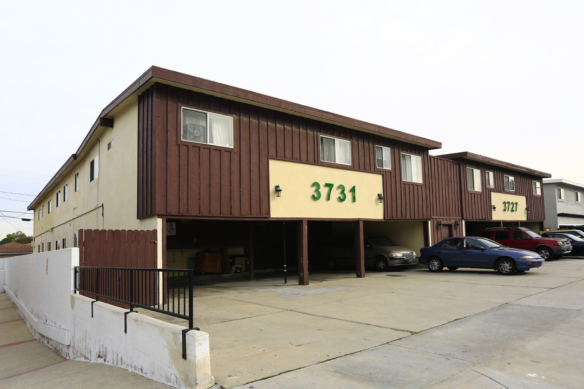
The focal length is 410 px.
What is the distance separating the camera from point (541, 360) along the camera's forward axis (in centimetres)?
533

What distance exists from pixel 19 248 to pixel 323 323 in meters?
57.6

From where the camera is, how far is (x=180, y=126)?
11164 millimetres

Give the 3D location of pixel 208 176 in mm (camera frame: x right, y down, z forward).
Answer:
(-2351, -510, 11586)

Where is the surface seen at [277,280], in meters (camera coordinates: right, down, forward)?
(-0.59, 3.41, 16.38)

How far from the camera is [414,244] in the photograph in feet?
66.4

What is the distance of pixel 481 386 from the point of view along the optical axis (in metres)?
4.46

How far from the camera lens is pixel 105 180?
15.0 metres

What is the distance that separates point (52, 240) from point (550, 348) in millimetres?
28412

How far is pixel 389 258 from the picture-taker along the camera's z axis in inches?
717

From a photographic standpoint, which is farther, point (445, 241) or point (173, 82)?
point (445, 241)

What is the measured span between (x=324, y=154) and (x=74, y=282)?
30.2 feet

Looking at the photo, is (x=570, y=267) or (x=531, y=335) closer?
(x=531, y=335)

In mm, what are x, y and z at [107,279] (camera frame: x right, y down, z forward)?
(-3448, 1585, 7711)

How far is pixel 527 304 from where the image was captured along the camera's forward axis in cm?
905

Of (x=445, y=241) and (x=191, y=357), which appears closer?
(x=191, y=357)

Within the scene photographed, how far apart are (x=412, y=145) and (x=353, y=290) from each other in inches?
365

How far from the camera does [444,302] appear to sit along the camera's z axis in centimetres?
970

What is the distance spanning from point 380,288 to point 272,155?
5354 mm

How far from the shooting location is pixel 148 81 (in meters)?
10.7

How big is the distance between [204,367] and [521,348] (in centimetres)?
442

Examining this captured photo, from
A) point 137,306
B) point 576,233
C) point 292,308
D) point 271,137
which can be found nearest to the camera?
point 137,306

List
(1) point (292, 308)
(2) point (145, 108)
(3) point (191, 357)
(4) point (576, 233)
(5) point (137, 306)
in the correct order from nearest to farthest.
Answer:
(3) point (191, 357) < (5) point (137, 306) < (1) point (292, 308) < (2) point (145, 108) < (4) point (576, 233)
